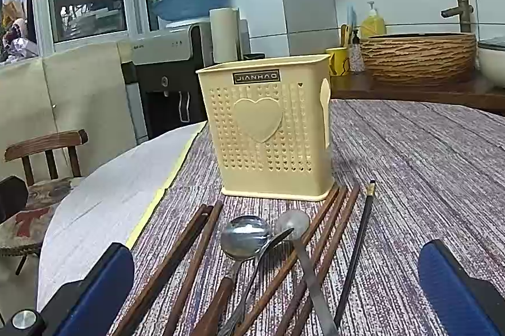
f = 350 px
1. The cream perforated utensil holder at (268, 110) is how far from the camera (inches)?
14.4 inches.
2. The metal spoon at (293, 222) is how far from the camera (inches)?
12.7 inches.
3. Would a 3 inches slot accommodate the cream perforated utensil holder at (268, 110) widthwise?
No.
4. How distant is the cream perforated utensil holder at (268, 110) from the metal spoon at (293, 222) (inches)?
4.6 inches.
